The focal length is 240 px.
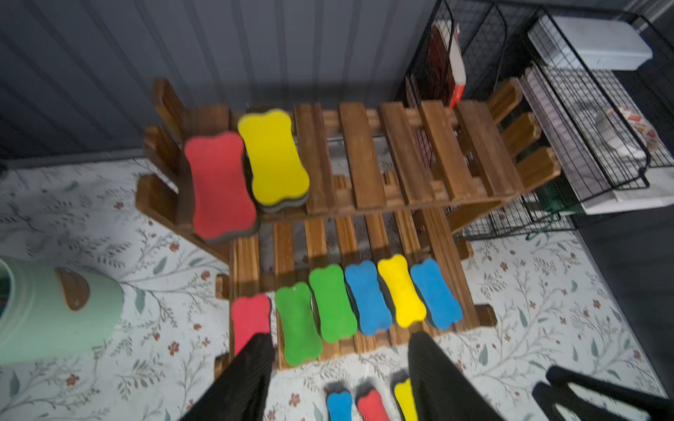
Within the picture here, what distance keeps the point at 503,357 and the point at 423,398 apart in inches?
18.19

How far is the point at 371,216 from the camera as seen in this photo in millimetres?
310

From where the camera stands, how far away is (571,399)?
17.7 centimetres

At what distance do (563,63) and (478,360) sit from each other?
0.48 metres

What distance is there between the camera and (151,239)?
1.340ft

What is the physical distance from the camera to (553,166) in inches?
7.48

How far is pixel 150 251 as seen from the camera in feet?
1.32

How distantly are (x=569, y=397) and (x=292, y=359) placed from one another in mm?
224

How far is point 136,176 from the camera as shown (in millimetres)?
444

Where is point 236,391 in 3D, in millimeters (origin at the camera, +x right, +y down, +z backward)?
(-28, 48, -66)

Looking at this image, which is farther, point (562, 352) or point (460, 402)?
point (562, 352)

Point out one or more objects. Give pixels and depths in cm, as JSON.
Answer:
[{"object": "red eraser", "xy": [218, 186], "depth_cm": 15.1}]

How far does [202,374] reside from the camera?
351 mm

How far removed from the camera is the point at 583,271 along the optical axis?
49.6 cm

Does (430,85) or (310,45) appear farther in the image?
(430,85)

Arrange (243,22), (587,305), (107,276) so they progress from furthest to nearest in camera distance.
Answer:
(587,305) > (107,276) > (243,22)

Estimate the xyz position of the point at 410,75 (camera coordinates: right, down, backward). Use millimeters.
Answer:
(144, -246, -459)

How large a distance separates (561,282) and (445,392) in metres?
0.60
